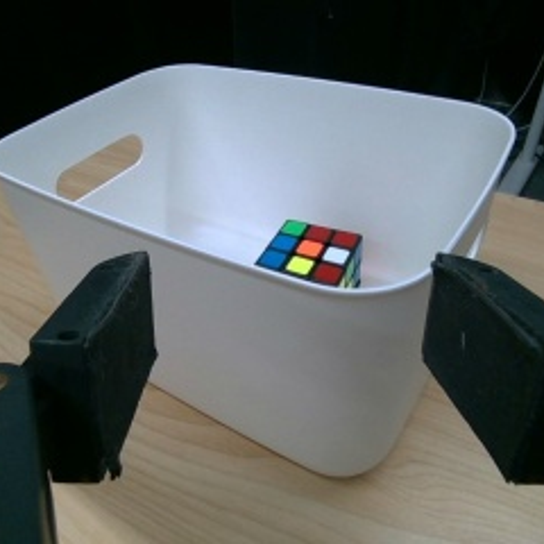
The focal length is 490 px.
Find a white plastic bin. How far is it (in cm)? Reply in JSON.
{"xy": [289, 354], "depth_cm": 20.2}
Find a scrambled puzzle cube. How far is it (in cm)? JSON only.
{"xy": [313, 252], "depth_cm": 32.5}
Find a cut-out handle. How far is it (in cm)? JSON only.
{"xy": [116, 157], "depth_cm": 59.4}
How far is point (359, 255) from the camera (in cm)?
33.5
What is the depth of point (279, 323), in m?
0.19
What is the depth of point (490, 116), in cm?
26.8
